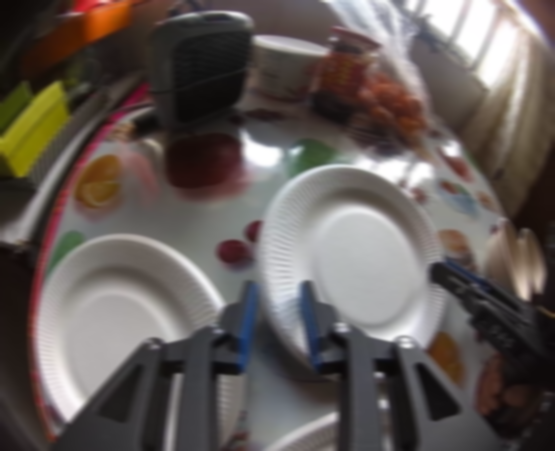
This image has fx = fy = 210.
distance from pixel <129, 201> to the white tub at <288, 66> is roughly 0.250 m
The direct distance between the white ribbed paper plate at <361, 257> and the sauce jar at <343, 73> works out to 0.222 m.
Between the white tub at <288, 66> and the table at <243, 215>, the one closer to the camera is the table.
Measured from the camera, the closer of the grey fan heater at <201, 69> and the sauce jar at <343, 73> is the grey fan heater.
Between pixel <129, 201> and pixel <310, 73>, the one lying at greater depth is pixel <310, 73>.
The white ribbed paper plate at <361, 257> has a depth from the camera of 0.155 m.
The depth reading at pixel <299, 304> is 0.122 m.
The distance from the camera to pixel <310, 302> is 0.097 m.
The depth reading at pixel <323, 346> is 0.070 m.
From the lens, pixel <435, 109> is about 0.434 m away.
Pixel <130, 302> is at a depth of 0.117 m.
